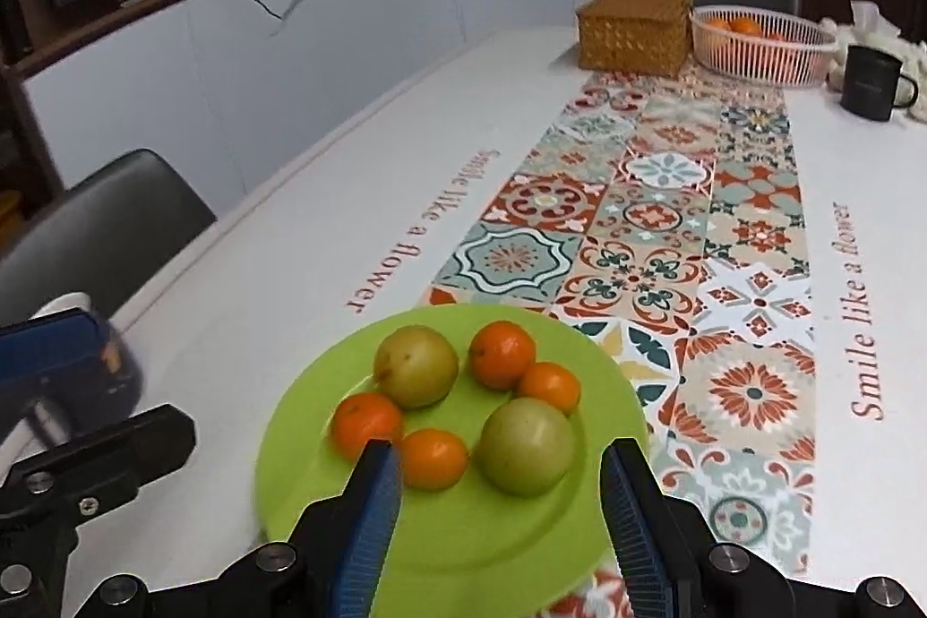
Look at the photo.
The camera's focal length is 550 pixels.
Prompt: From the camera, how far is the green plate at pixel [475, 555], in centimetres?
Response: Roughly 25.7 centimetres.

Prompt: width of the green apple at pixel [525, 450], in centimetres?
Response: Close to 4.7 centimetres.

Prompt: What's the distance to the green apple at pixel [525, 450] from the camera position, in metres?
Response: Maybe 0.264 metres.

